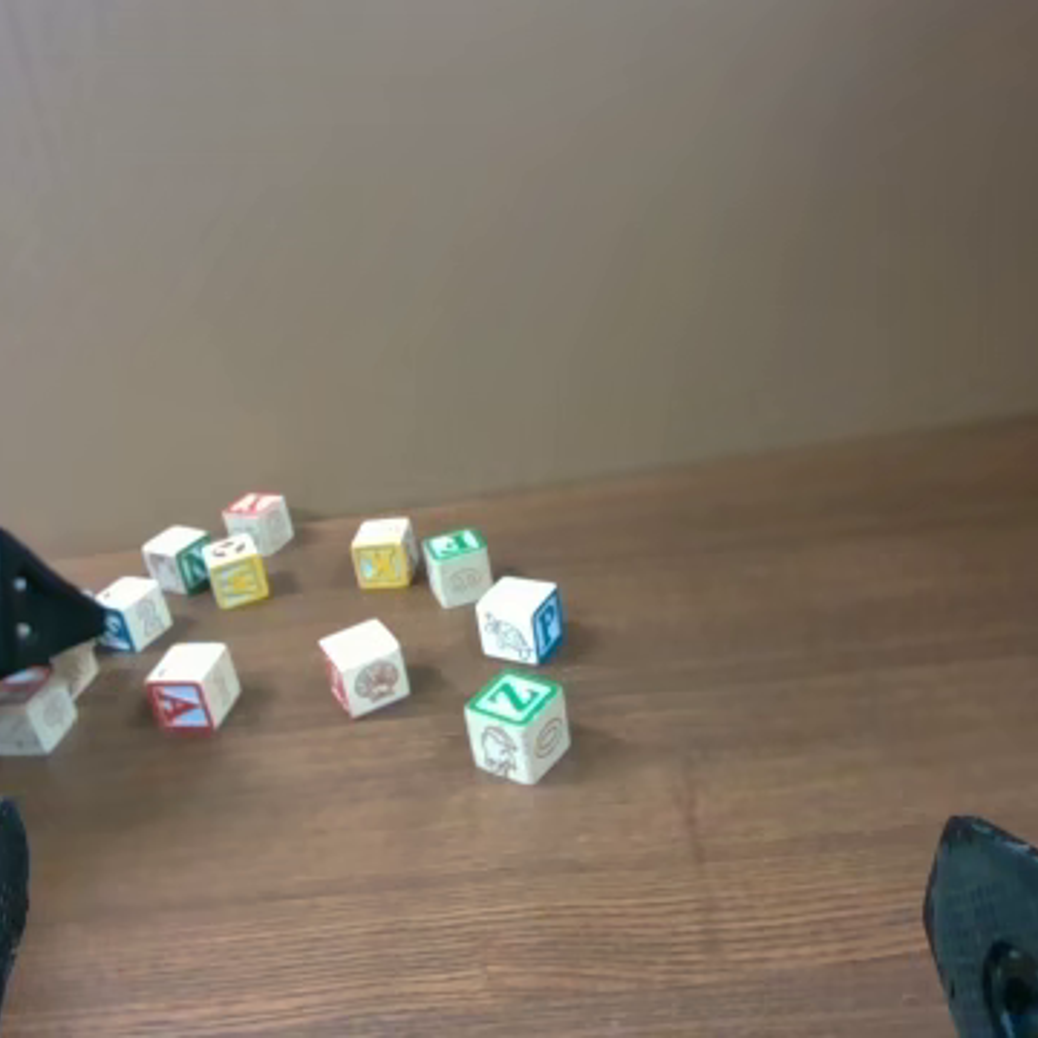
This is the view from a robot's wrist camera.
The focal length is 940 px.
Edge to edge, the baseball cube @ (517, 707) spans 3.9 cm.
